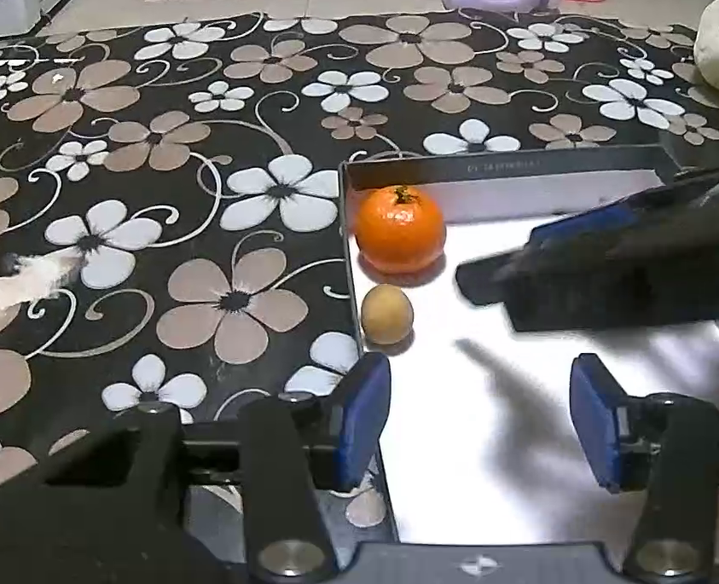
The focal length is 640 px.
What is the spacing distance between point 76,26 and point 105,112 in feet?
4.851

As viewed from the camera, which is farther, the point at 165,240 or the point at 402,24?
the point at 402,24

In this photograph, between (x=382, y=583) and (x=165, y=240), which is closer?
(x=382, y=583)

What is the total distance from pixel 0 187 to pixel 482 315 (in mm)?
306

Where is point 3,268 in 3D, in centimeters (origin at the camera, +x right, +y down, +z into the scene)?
(-19.7, -0.7, 31.1)

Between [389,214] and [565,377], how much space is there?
0.106m

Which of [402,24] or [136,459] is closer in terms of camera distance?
[136,459]

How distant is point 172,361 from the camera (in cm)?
27.5

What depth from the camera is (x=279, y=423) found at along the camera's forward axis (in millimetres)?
99

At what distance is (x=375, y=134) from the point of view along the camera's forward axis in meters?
0.394

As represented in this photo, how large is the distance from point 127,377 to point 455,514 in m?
0.150

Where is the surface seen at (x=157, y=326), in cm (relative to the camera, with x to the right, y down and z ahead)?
(-9.5, 1.7, 28.8)

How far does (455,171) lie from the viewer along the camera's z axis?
30.8 cm

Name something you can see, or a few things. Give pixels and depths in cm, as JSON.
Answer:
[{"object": "round orange tangerine", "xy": [402, 230], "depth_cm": 28.3}, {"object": "white tray", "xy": [553, 184], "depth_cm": 32.0}, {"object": "small tan fruit", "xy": [387, 315], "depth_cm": 26.4}]

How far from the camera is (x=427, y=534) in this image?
21.7cm

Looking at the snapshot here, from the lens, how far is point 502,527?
0.217m

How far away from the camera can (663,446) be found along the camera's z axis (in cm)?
8.4

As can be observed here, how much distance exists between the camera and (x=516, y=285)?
7.19 inches
